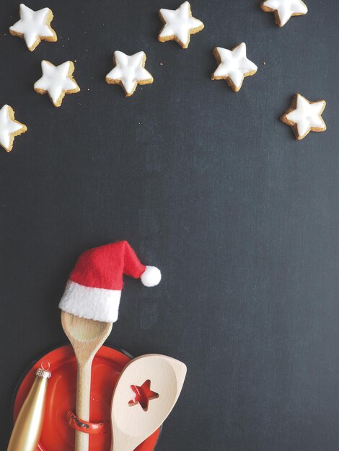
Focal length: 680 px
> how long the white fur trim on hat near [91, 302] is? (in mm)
60
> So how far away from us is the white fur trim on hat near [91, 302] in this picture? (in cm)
71.0
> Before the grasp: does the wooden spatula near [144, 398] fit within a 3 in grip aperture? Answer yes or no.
Yes.
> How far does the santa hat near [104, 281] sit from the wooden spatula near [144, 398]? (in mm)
138
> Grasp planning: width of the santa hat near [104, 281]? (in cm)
7.8
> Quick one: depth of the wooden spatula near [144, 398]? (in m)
0.733
